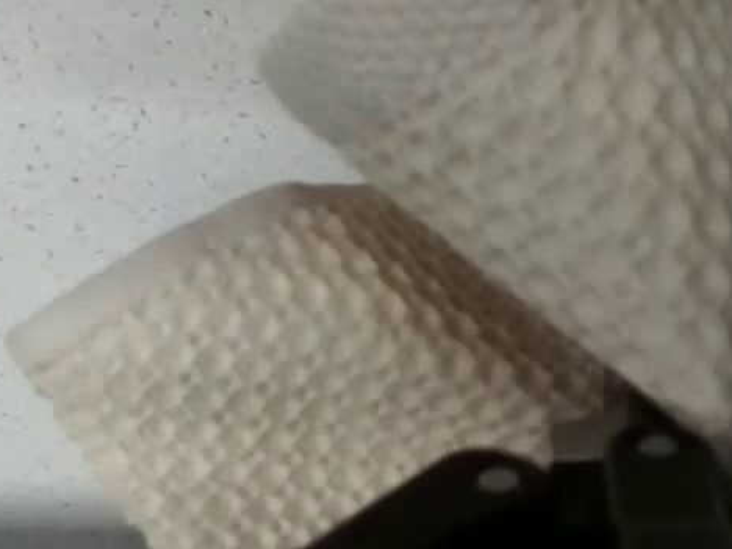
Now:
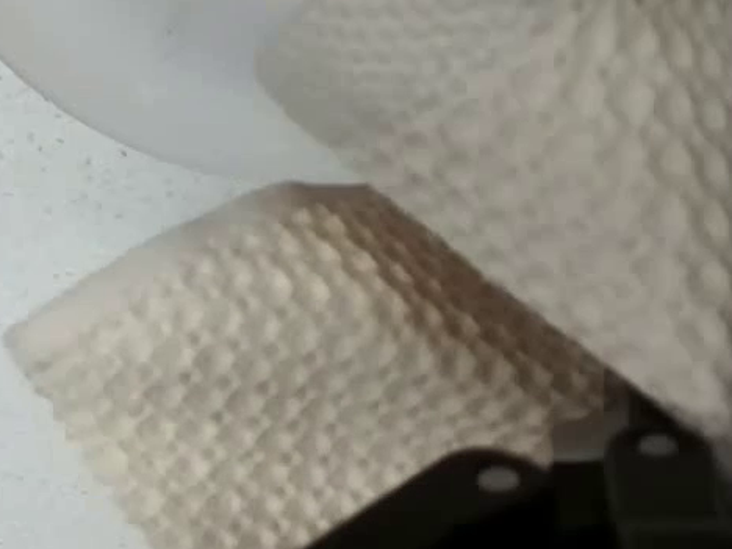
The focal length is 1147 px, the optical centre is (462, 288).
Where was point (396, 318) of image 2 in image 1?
moved
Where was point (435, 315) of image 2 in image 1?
moved
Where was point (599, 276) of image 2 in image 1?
moved
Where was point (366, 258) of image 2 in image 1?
moved
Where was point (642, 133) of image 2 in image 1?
moved
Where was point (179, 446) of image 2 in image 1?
moved
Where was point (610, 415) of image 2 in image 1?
on the gripper
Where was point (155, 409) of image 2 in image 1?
moved
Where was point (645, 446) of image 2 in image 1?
on the gripper
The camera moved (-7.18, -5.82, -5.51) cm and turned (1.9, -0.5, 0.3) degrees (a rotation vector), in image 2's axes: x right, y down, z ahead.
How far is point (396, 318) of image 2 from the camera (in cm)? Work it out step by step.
In image 1: it moved, so can't triangulate
Estimated depth ≈ 16.1 cm
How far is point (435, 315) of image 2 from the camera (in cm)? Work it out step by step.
In image 1: it moved, so can't triangulate
Estimated depth ≈ 16.1 cm
